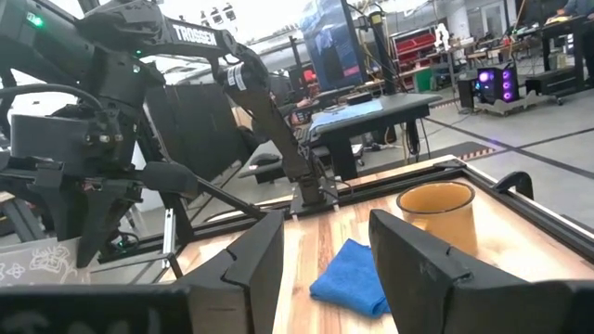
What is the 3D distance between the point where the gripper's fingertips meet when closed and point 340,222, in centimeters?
59.6

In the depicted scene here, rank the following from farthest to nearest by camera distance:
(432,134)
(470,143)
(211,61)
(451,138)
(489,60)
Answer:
(489,60)
(432,134)
(451,138)
(470,143)
(211,61)

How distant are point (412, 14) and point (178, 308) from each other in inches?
240.56

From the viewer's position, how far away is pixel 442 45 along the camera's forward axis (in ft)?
17.183

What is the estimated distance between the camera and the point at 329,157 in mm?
1127

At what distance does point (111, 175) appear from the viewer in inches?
11.09

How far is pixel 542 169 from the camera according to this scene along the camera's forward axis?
8.180 ft

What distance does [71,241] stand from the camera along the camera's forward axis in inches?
10.51

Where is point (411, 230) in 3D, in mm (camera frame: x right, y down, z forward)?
(32, 18, 85)

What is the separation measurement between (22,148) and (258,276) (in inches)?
10.19

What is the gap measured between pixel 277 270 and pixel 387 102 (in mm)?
1255

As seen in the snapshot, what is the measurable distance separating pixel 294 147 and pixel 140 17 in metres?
0.421

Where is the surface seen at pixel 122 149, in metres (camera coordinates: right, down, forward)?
(-0.166, -0.018, 0.285)

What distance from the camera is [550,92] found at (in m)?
3.961

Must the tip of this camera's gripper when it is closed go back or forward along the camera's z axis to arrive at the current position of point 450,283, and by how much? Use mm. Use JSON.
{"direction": "back", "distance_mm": 50}

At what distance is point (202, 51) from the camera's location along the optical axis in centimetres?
43.2

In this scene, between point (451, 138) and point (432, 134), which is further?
point (432, 134)

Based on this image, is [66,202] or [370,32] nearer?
[66,202]

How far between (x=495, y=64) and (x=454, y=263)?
5.351 metres

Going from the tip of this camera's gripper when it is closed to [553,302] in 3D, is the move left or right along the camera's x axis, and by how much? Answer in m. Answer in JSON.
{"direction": "right", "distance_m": 0.022}

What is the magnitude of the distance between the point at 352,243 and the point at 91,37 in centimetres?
48.1

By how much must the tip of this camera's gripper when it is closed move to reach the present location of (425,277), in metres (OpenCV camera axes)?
(0.018, 0.006, -0.041)

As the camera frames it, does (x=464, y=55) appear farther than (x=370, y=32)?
Yes

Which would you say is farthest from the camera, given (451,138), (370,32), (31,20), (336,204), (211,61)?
(451,138)

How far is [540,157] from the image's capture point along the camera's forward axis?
2695 millimetres

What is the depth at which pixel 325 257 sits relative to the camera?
1.879ft

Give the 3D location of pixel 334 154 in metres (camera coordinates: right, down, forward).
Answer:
(0.136, -0.052, 1.112)
